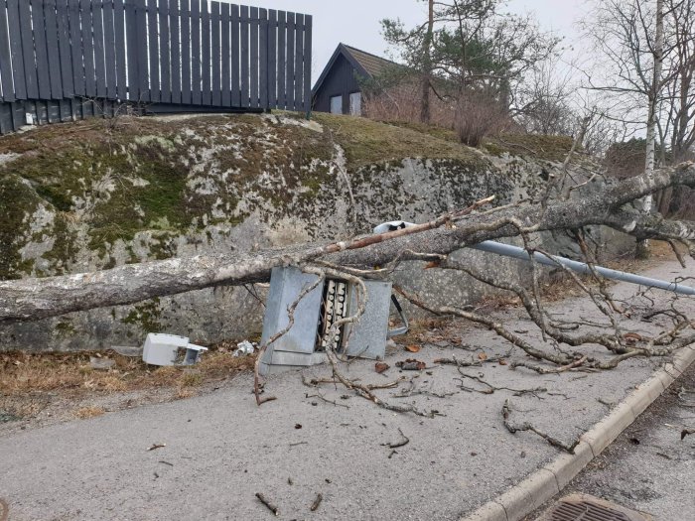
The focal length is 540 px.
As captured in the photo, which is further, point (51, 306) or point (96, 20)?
point (96, 20)

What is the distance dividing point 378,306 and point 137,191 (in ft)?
10.6

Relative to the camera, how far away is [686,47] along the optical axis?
14273 millimetres

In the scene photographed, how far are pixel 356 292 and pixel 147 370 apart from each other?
90.5 inches

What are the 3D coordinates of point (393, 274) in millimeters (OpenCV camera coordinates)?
(645, 194, 7492)

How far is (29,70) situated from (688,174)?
344 inches

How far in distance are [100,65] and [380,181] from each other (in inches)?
167

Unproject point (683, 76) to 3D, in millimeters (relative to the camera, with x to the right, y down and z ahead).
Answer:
(9484, -5183, 15125)

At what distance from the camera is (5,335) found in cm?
529

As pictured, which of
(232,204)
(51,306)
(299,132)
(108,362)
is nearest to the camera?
(51,306)

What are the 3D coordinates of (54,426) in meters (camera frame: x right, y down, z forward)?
(-2.25, 1.27, 4.10)

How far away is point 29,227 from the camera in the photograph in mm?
5637

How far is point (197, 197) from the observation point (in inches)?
265

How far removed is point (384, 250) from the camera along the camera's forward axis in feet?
19.0

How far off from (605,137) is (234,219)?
1501cm

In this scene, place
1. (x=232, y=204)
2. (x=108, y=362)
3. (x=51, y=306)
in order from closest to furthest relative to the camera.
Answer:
(x=51, y=306) → (x=108, y=362) → (x=232, y=204)

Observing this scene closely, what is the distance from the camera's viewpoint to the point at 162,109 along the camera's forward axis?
8.04m

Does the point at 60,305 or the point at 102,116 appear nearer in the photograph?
the point at 60,305

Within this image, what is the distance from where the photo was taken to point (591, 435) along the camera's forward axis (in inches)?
153

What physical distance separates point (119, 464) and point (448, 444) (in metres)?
2.14

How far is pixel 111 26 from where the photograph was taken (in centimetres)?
734

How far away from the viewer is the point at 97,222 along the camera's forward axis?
6.05 metres

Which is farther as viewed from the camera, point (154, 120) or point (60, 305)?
point (154, 120)
